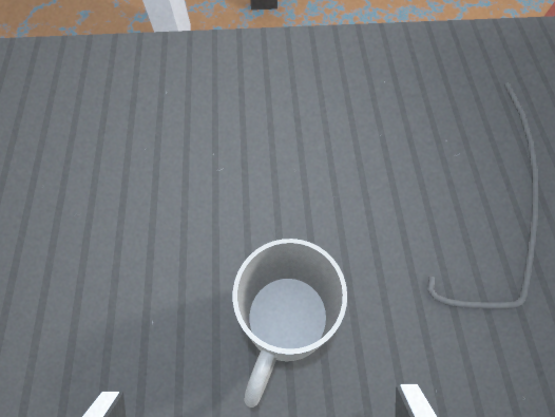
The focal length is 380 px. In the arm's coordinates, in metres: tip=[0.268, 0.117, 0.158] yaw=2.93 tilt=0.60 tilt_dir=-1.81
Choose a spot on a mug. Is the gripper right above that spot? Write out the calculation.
Mug: at (287, 304)
Where the gripper would land if lowered vertically: (273, 392)
Error right in the image ~ 0.013 m
Error up in the image ~ 0.072 m
Image right, in the arm's axes = (cos(yaw), sin(yaw)) = (cos(2.93), sin(2.93)) = (-0.978, 0.210)
Image up, in the arm's axes = (-sin(yaw), cos(yaw)) = (-0.210, -0.978)
Move = error right * image right + error up * image up = 0.013 * (-0.978, 0.210) + 0.072 * (-0.210, -0.978) = (-0.028, -0.068) m
Target = tip + move = (0.268, 0.117) + (-0.028, -0.068) = (0.240, 0.049) m
Length of the move = sqrt((-0.028)**2 + (-0.068)**2) = 0.074 m
Lined up (within 0.02 m)? 0.074 >= 0.02, so no
